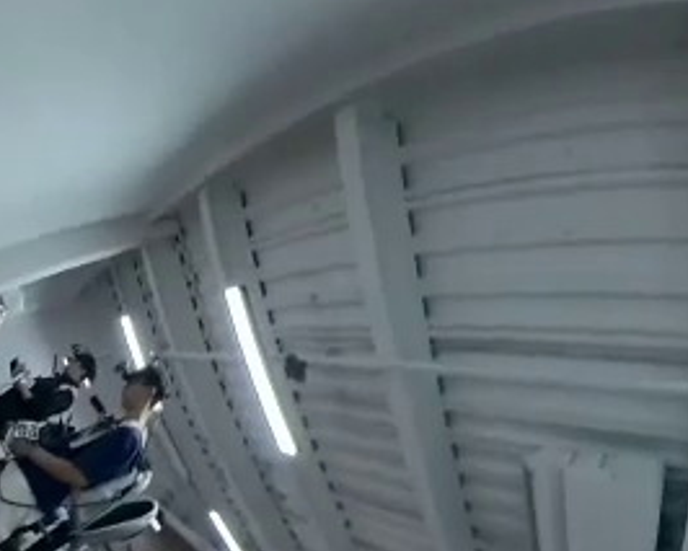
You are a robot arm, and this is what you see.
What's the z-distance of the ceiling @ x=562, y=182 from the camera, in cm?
162.8 cm.
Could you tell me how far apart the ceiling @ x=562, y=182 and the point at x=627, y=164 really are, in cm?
29.7 cm.
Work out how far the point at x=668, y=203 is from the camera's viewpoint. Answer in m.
1.284 m.
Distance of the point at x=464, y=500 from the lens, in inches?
94.4 in.
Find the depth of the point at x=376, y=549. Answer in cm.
346.6 cm.
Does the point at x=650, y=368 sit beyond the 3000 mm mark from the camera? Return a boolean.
False
